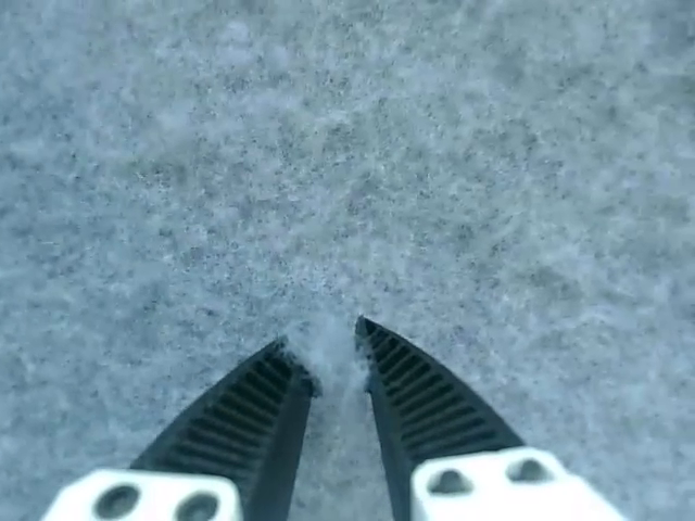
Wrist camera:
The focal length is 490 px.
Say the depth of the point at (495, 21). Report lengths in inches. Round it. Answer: about 5 inches
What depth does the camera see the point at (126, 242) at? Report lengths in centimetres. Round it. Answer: about 14 centimetres
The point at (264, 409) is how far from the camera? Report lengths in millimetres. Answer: about 102 millimetres
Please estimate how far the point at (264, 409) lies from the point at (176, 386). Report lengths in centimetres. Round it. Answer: about 4 centimetres
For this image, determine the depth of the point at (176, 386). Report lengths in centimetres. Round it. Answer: about 13 centimetres
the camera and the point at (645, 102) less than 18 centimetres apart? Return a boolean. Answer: true
